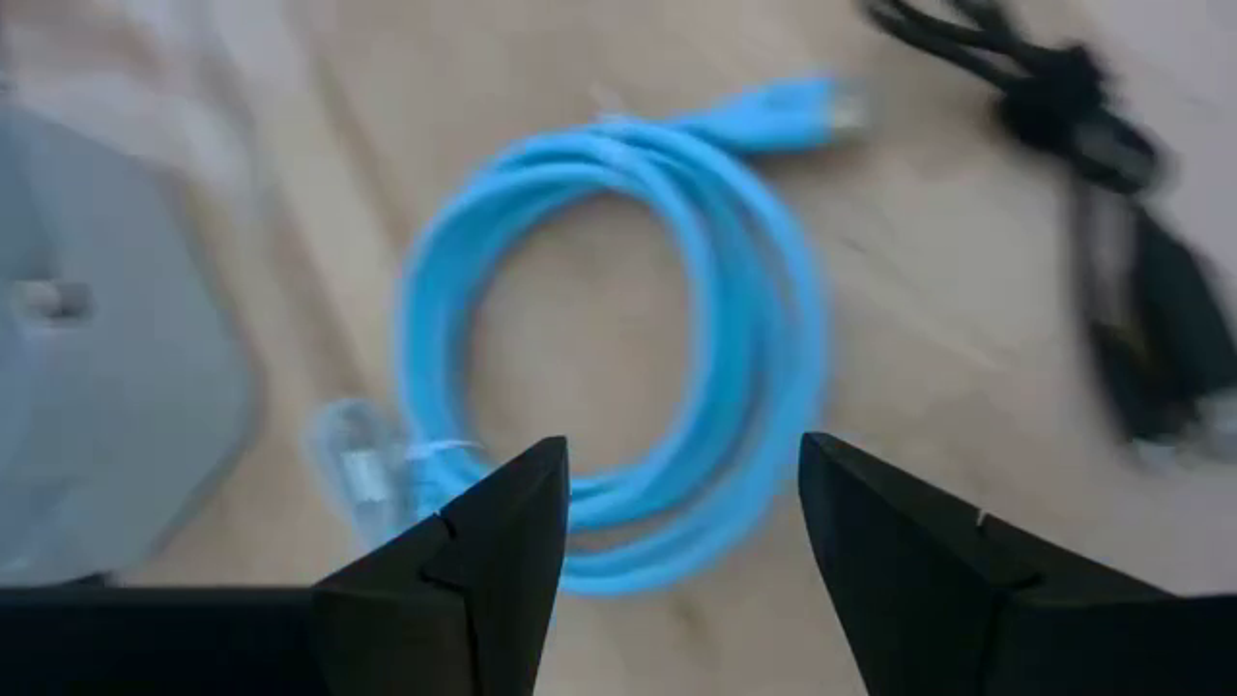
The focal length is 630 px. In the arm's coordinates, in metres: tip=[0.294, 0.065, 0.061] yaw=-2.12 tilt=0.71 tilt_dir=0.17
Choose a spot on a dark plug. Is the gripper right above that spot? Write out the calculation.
Dark plug: pixel (1178, 310)
Going straight down, the gripper lands at: (768, 454)
Offset right in the image ≈ 0.083 m
Offset up in the image ≈ 0.029 m
Image right, in the arm's axes = (cos(yaw), sin(yaw)) = (cos(-2.12), sin(-2.12)) = (-0.522, -0.853)
Image up, in the arm's axes = (-sin(yaw), cos(yaw)) = (0.853, -0.522)
Move = offset right × image right + offset up × image up = 0.083 × (-0.522, -0.853) + 0.029 × (0.853, -0.522) = (-0.019, -0.086) m
Goal = tip + move = (0.294, 0.065) + (-0.019, -0.086) = (0.275, -0.021) m
Distance to move = √((-0.019)² + (-0.086)²) = 0.088 m
Lined up (within 0.02 m)? 0.088 ≥ 0.02, so no
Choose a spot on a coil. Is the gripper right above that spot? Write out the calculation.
Coil: pixel (619, 348)
Going straight down, the gripper lands at: (768, 454)
Offset right in the image ≈ -0.048 m
Offset up in the image ≈ 0.032 m
Image right, in the arm's axes = (cos(yaw), sin(yaw)) = (cos(-2.12), sin(-2.12)) = (-0.522, -0.853)
Image up, in the arm's axes = (-sin(yaw), cos(yaw)) = (0.853, -0.522)
Move = offset right × image right + offset up × image up = -0.048 × (-0.522, -0.853) + 0.032 × (0.853, -0.522) = (0.052, 0.024) m
Goal = tip + move = (0.294, 0.065) + (0.052, 0.024) = (0.346, 0.089) m
Distance to move = √(0.052² + 0.024²) = 0.057 m
Lined up (within 0.02 m)? 0.057 ≥ 0.02, so no
